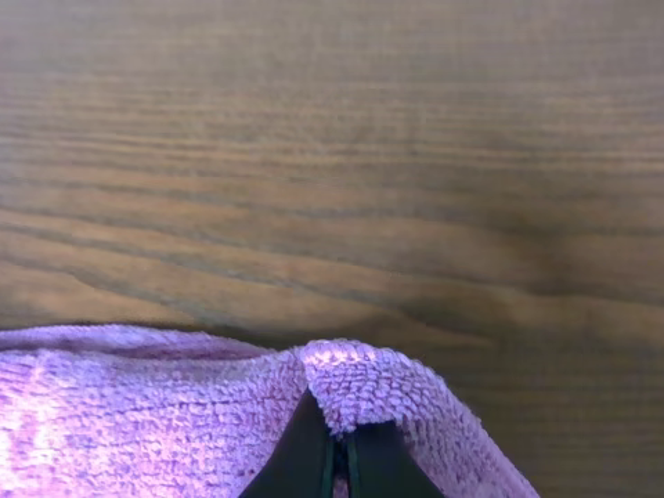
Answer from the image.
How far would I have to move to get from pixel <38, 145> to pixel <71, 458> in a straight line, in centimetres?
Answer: 15.1 cm
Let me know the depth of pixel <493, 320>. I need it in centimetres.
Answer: 16.8 cm
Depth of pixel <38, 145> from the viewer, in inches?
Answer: 8.6 in
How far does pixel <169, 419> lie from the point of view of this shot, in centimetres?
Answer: 14.6 cm
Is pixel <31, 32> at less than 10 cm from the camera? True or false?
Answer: false
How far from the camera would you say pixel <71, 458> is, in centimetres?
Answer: 14.5 cm
